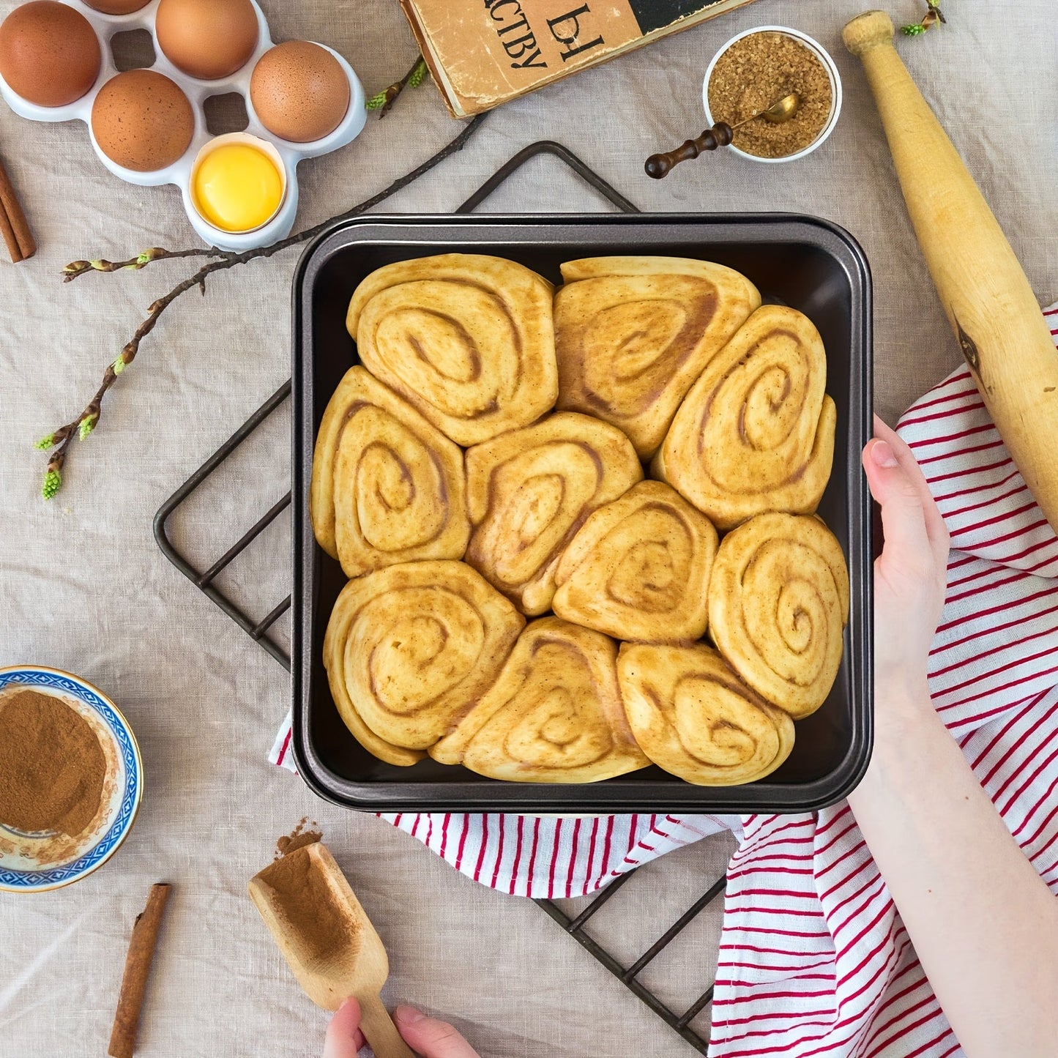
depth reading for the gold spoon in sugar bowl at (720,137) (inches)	26.6
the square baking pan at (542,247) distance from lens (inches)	22.7
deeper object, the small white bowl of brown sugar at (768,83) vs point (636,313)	small white bowl of brown sugar at (768,83)
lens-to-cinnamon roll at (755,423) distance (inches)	21.5
